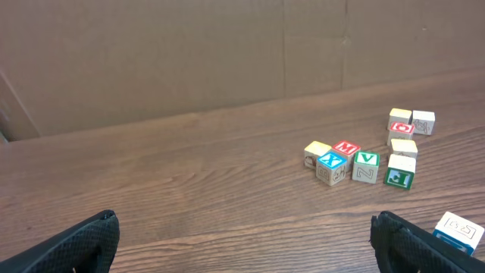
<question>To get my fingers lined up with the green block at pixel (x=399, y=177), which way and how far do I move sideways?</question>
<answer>Approximately 199 millimetres right.</answer>
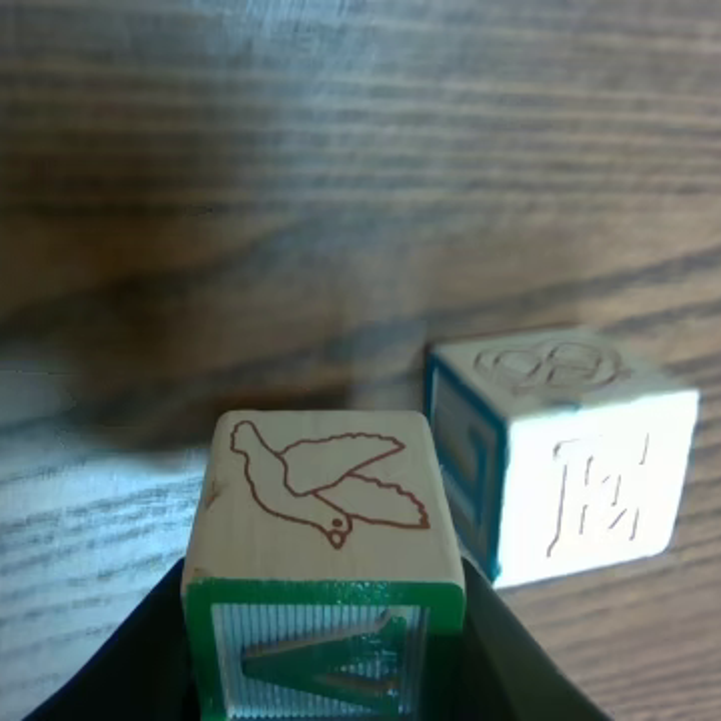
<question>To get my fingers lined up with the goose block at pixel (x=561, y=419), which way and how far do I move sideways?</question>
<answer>Approximately 35 millimetres right.</answer>
